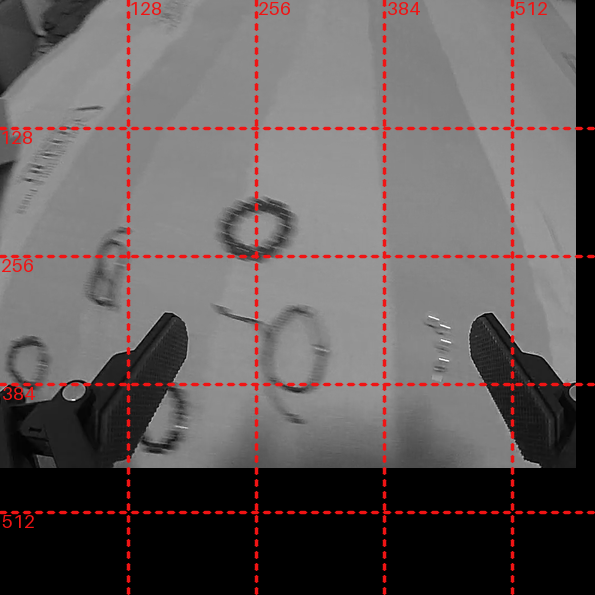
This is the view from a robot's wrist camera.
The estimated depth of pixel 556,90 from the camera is 0.477 m.
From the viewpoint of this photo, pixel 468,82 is 0.494 m away.
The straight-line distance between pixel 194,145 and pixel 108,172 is 0.130 m.
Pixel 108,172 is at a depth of 0.434 m.
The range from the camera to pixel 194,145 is 0.447 m.
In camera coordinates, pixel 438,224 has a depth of 0.333 m.
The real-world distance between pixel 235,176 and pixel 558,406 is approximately 0.383 m.
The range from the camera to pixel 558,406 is 0.055 m.
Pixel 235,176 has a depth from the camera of 0.402 m.
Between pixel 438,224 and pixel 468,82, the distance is 0.329 m.
